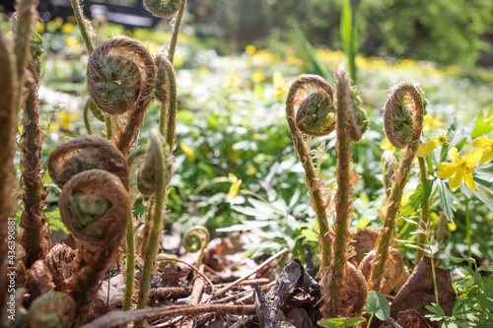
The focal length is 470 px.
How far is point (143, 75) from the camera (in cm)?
14.5
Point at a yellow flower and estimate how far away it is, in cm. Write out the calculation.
Position in the image: (460, 168)
Edges: (443, 178), (481, 149)
Apparent span = sqrt((481 - 443)**2 + (178 - 149)**2) = 48 px
Actual span ~ 1.7 cm
Distance = focal length * actual span / apparent span = 470 * 1.7 / 48 = 16.6 cm
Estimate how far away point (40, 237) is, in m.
0.142
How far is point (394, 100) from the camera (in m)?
0.142
